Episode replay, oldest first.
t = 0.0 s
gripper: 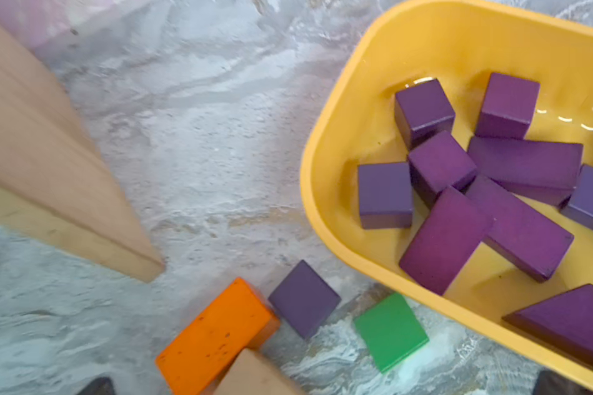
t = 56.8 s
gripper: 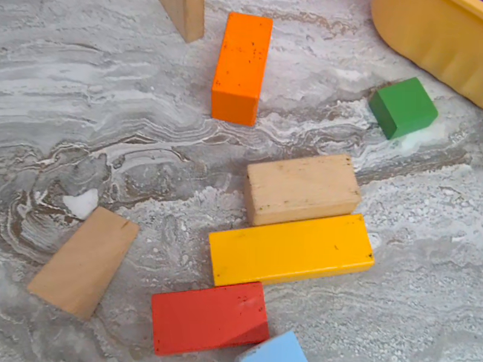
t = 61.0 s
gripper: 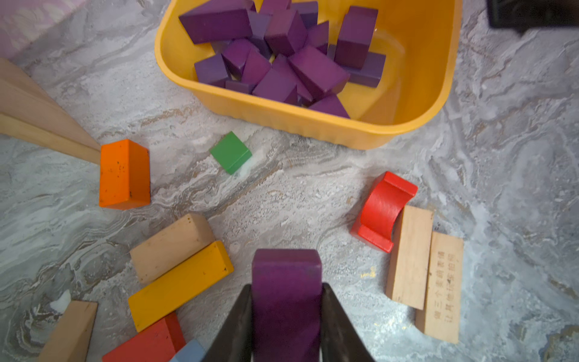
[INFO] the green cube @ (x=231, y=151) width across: 30 mm.
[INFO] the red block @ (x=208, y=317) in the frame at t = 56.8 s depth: 214 mm.
